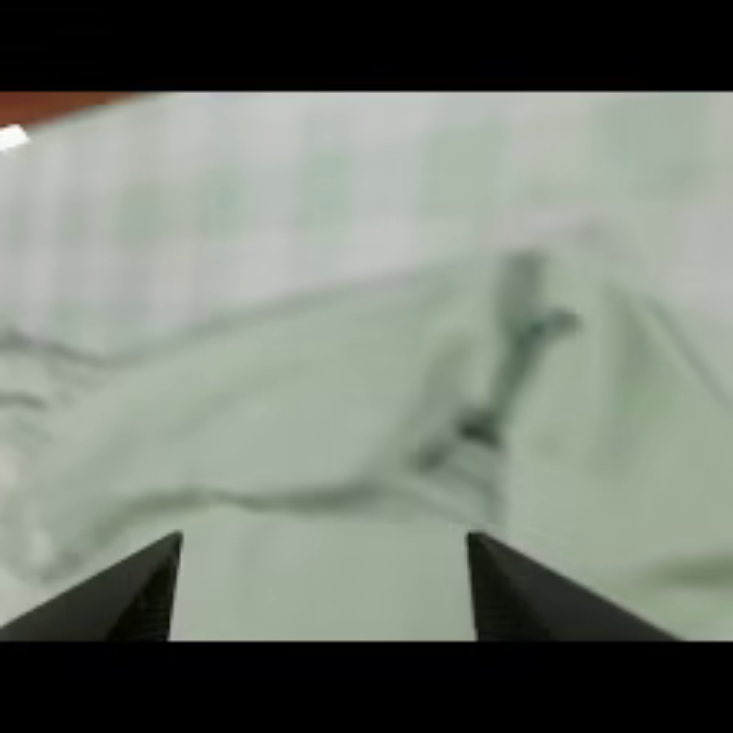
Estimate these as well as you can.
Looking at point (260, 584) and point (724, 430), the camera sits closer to point (724, 430).
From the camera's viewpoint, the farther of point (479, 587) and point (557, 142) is point (557, 142).
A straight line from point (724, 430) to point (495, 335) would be 94 mm long.
